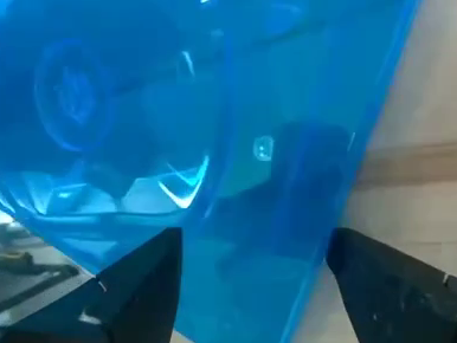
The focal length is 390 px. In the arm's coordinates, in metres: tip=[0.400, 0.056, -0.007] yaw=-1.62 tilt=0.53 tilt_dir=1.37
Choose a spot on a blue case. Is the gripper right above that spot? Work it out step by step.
Blue case: pixel (174, 90)
Going straight down, the gripper lands at: (276, 244)
Offset right in the picture ≈ -0.035 m
Offset up in the picture ≈ 0.042 m
Picture right, in the arm's axes = (cos(yaw), sin(yaw)) = (cos(-1.62), sin(-1.62)) = (-0.049, -0.999)
Picture up, in the arm's axes = (-sin(yaw), cos(yaw)) = (0.999, -0.049)
Move = offset right · picture right + offset up · picture up = -0.035 · (-0.049, -0.999) + 0.042 · (0.999, -0.049) = (0.044, 0.033) m
Goal = tip + move = (0.400, 0.056) + (0.044, 0.033) = (0.444, 0.089) m
Length of the move = √(0.044² + 0.033²) = 0.055 m
Lined up (within 0.02 m)? 0.055 ≥ 0.02, so no
